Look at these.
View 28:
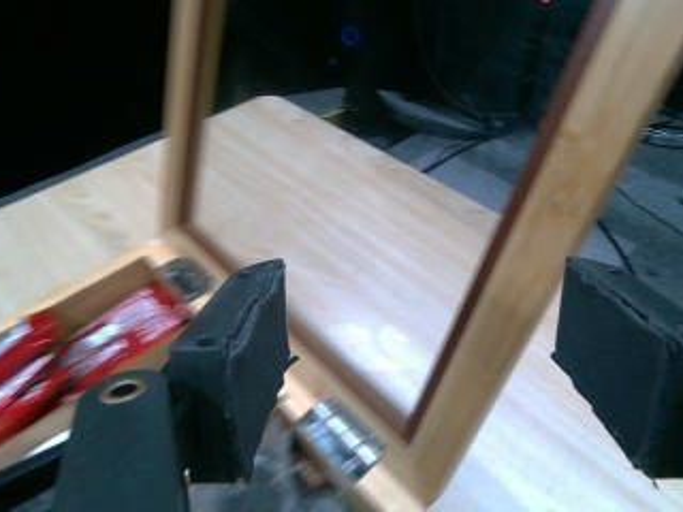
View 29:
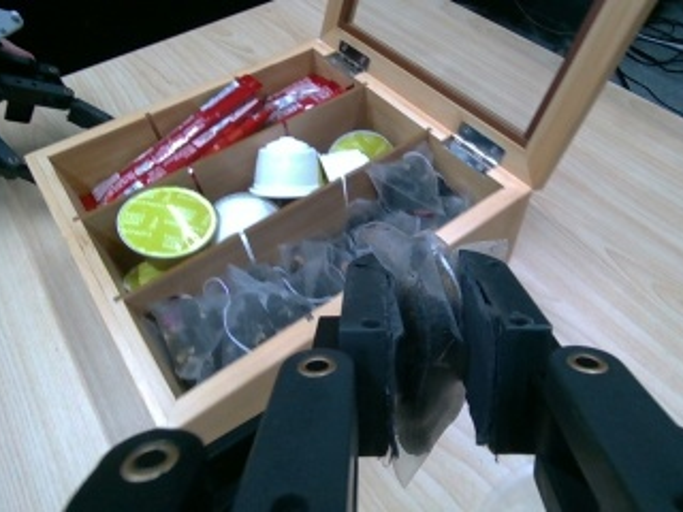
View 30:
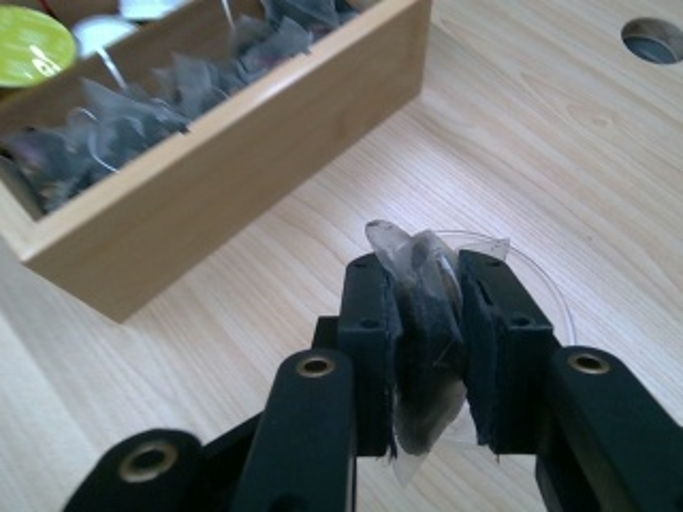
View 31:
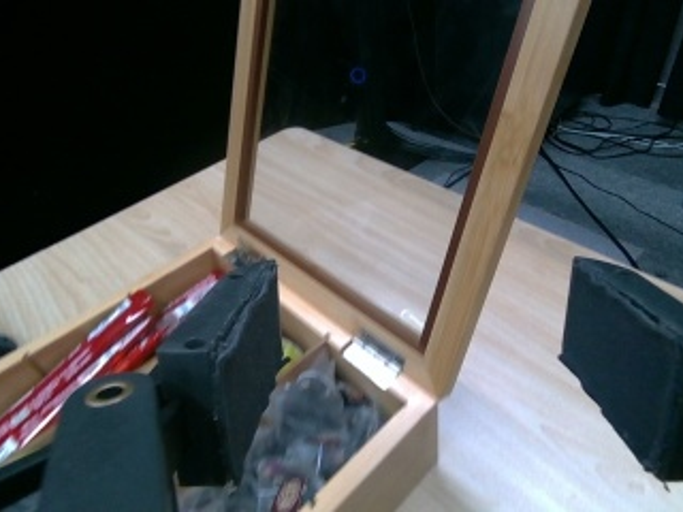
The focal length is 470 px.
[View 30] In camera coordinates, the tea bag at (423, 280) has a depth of 0.10 m.
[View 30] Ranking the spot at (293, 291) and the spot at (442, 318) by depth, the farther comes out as the spot at (293, 291).
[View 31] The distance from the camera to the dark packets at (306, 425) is 0.26 m.
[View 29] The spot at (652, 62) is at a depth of 1.52 m.
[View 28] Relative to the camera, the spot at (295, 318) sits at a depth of 0.23 m.
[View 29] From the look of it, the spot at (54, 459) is 0.27 m from the camera.
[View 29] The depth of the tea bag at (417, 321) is 0.10 m.
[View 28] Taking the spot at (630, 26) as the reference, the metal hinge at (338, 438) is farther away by 0.10 m.
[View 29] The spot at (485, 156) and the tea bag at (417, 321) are 0.21 m apart.
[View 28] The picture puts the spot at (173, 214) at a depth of 0.29 m.
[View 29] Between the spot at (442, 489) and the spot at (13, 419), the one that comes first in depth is the spot at (442, 489).
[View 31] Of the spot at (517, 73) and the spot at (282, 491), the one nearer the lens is the spot at (517, 73).
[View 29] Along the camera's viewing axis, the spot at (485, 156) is 0.28 m out.
